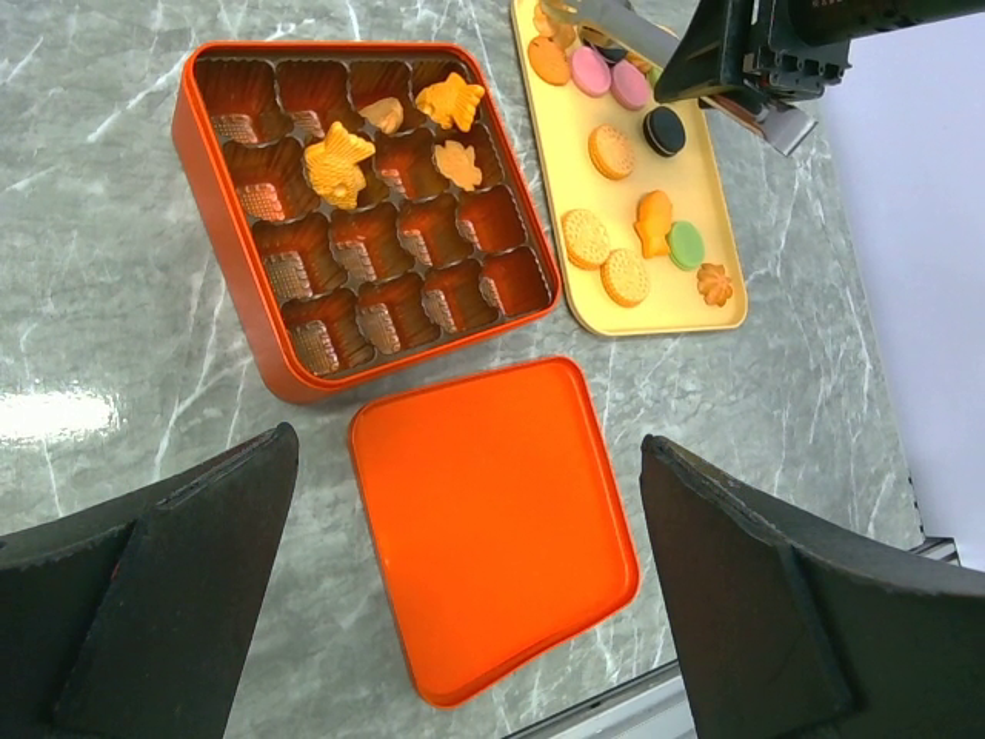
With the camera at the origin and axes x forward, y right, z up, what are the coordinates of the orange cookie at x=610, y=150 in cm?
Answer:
51.1, 10.2, 19.0
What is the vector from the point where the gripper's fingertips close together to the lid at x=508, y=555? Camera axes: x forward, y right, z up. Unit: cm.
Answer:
24.6, 1.8, -10.1
